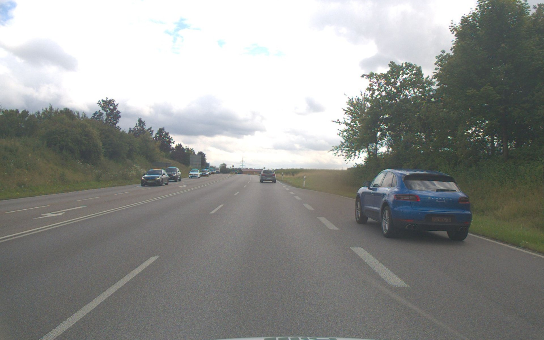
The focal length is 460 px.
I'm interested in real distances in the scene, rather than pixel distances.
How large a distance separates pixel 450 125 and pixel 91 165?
35.8m

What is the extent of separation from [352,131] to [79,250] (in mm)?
36286

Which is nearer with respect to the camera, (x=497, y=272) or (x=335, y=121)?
(x=497, y=272)

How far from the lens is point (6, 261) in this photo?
7.57 m

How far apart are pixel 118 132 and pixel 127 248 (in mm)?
54196

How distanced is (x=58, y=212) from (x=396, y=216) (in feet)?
39.7

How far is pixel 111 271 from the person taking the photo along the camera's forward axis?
22.3 ft

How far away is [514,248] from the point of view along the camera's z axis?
996 cm

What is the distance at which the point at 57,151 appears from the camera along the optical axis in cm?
4405

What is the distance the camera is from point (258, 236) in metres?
10.4

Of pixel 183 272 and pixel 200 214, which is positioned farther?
pixel 200 214

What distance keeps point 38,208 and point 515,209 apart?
18669 mm

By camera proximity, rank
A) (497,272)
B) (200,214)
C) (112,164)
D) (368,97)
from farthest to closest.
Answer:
1. (112,164)
2. (368,97)
3. (200,214)
4. (497,272)

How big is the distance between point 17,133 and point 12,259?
45.6 m

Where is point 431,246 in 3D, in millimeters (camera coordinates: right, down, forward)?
(3252, 1595, 9604)

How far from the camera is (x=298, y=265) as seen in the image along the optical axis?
7280mm

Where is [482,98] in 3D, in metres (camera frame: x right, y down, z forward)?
(10.22, -3.25, 22.66)

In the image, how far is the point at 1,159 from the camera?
3281cm

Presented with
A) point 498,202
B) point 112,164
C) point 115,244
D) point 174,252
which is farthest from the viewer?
point 112,164

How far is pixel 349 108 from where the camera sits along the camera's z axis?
43036 mm

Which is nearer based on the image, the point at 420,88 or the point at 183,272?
the point at 183,272

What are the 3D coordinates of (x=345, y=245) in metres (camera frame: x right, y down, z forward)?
(1.43, 1.54, 9.46)

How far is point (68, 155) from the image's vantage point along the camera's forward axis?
43977mm
